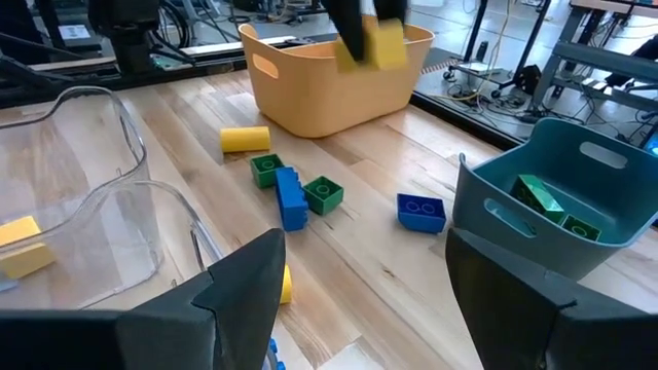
Assess if the yellow bin at column 329, row 87 is at a larger distance from the camera than the spot at column 539, row 260.
A. No
B. Yes
B. Yes
What's the distance from my viewpoint to the spot at column 416, row 96?
A. 57.6 centimeters
B. 28.9 centimeters
C. 14.5 centimeters
D. 114.8 centimeters
A. 57.6 centimeters
Length of the straight line joining the yellow bin at column 329, row 87 and the spot at column 539, row 260?
A. 7.6 centimeters
B. 29.1 centimeters
C. 3.9 centimeters
D. 14.8 centimeters
B. 29.1 centimeters
Estimate the camera's range to the spot at column 333, row 352.
A. 12.2 centimeters
B. 23.1 centimeters
B. 23.1 centimeters
Depth estimate for the spot at column 331, row 196, please.
A. 15.8 centimeters
B. 33.4 centimeters
C. 7.5 centimeters
B. 33.4 centimeters
distance camera the spot at column 565, row 33
A. 119.9 centimeters
B. 247.6 centimeters
B. 247.6 centimeters
How far does the camera sit from the spot at column 42, row 59?
A. 251.4 centimeters
B. 125.1 centimeters
C. 62.3 centimeters
C. 62.3 centimeters
I'd like the distance from the camera to the spot at column 126, row 38.
A. 183.2 centimeters
B. 52.4 centimeters
C. 342.5 centimeters
D. 98.0 centimeters
B. 52.4 centimeters
